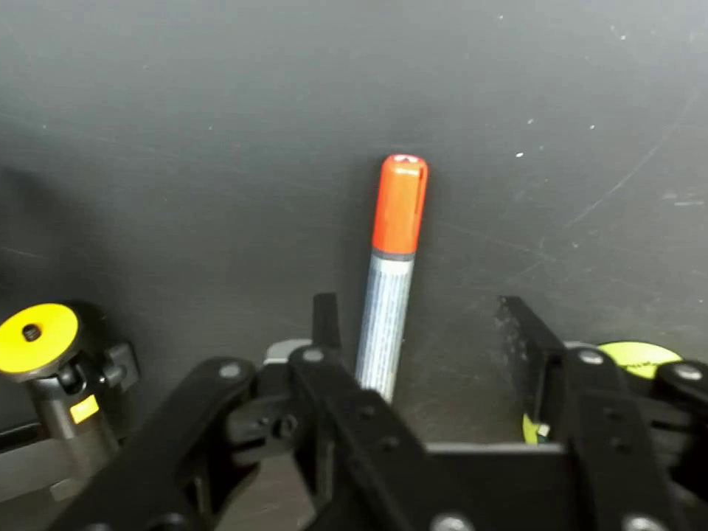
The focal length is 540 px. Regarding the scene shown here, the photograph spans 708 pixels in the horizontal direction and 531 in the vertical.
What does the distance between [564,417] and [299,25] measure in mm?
159

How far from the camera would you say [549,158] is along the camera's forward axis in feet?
0.722

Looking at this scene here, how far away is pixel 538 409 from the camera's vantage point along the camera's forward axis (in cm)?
14.0

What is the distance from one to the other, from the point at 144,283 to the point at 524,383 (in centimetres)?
16.9

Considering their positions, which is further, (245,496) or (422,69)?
(245,496)

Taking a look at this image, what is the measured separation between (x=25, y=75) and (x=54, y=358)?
10.9 centimetres

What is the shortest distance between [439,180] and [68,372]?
0.173m

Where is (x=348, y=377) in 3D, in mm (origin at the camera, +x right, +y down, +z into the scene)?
(-1, 24, 117)

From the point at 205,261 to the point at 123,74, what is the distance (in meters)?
0.082

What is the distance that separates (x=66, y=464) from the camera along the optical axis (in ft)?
0.768

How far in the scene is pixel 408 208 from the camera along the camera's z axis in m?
0.211

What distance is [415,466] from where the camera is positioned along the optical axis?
82mm

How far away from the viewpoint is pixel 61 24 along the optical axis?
0.640 ft

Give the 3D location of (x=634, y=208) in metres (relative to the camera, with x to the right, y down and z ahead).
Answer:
(0.115, -0.023, 0.229)

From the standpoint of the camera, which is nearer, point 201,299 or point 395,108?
point 395,108

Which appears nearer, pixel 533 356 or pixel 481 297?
pixel 533 356

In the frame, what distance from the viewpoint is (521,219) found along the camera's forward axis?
0.756 ft

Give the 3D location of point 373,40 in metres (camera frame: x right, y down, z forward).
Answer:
(0.007, -0.083, 0.200)

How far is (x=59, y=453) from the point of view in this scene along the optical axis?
23.1 cm

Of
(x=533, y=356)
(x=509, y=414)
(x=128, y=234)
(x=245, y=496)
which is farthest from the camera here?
(x=245, y=496)

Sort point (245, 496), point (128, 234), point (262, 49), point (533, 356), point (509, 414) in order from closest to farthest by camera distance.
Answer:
point (533, 356) → point (262, 49) → point (128, 234) → point (509, 414) → point (245, 496)

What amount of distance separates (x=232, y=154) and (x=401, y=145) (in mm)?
68

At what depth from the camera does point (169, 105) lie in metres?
0.208
